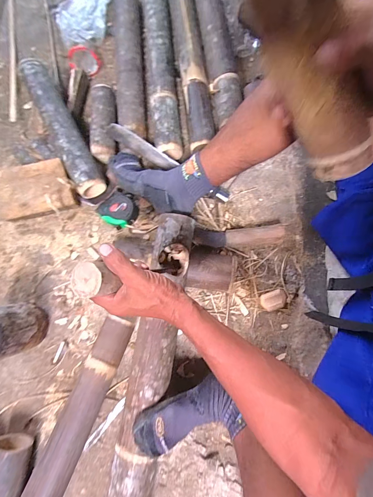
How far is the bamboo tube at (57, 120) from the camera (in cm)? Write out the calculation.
Opposite edges: (25, 58), (97, 196)
True size ≈ 36.4 cm
Apparent size = sqrt((97 - 25)^2 + (196 - 58)^2) = 156 px
Focal length ≈ 270 px
Depth = focal length * true size / apparent size = 270 * 36.4 / 156 = 63.0 cm
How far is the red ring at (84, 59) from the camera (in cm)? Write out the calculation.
Opposite edges: (67, 53), (101, 67)
True size ≈ 9.6 cm
Apparent size = sqrt((101 - 67)^2 + (67 - 53)^2) = 37 px
Depth = focal length * true size / apparent size = 270 * 9.6 / 37 = 70.1 cm
